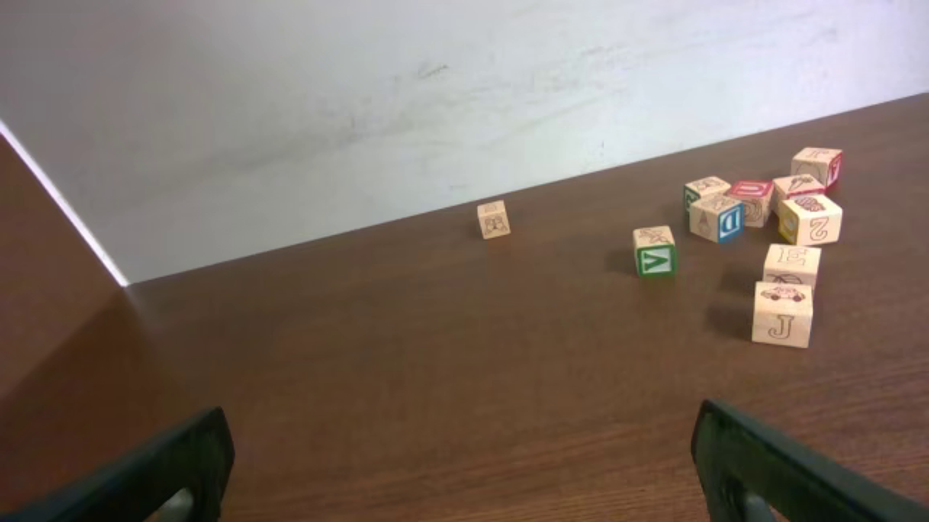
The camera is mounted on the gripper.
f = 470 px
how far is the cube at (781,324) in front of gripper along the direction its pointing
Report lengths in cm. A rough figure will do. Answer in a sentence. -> Depth-wise, along the approach, the cube at (781,324) lies in front of the fingers by 18 centimetres.
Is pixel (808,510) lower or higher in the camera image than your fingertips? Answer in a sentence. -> In the camera image, pixel (808,510) appears lower than the fingertips.
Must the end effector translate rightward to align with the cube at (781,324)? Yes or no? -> Yes.
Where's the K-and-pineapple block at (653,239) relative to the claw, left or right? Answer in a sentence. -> With the gripper as reference, the K-and-pineapple block at (653,239) sits to the right.
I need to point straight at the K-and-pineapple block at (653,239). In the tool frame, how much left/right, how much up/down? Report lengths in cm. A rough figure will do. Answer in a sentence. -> To line the gripper up with the K-and-pineapple block at (653,239) in its own frame, it should move 16 centimetres to the right and 8 centimetres down.
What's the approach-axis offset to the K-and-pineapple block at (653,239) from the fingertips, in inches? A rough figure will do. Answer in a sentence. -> Along where the gripper points, the separation between its tips and the K-and-pineapple block at (653,239) is 11 inches.
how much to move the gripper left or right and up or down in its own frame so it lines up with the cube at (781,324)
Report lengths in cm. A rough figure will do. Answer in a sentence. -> In the tool frame, pointing the fingers straight at the cube at (781,324) calls for a shift of 20 centimetres to the right and 9 centimetres down.
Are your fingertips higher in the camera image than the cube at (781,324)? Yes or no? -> No.
